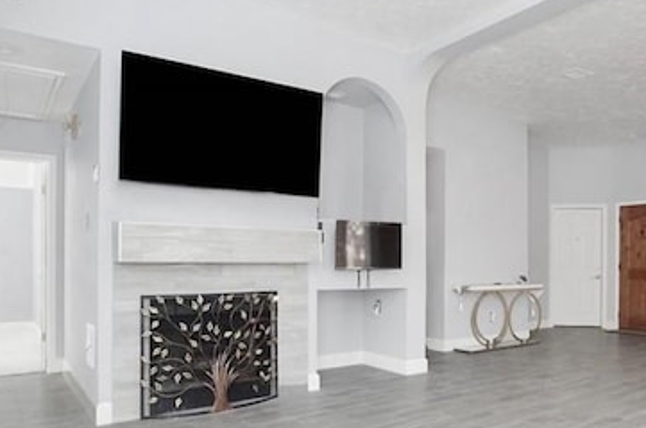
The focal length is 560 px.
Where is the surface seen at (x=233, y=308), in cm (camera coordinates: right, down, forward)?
(-63, 69, 407)

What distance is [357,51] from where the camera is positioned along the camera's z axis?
15.9ft

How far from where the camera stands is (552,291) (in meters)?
8.46

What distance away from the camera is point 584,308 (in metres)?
8.36

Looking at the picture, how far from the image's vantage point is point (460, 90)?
6316mm

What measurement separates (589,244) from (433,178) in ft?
11.4

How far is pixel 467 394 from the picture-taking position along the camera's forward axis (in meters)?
4.18

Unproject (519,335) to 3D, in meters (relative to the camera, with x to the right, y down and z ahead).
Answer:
(2.54, 1.57, 6.95)

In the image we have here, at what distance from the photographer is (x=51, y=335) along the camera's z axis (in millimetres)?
5472

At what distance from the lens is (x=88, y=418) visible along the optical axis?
372 centimetres

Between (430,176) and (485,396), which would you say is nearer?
(485,396)

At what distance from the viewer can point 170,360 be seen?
3.81 meters

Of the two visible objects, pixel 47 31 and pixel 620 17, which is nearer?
pixel 47 31

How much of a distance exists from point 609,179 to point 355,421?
672cm

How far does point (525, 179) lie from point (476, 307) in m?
1.93

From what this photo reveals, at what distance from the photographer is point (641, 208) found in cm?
804

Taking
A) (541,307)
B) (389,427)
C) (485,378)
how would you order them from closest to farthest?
1. (389,427)
2. (485,378)
3. (541,307)

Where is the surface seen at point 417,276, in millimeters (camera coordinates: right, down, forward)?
(884, 586, 5105)

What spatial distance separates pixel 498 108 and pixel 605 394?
12.7 feet

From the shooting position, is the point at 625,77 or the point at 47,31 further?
the point at 625,77

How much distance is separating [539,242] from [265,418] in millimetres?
6171

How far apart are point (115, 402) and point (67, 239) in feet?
6.96

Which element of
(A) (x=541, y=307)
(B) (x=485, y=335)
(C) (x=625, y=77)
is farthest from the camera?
(A) (x=541, y=307)
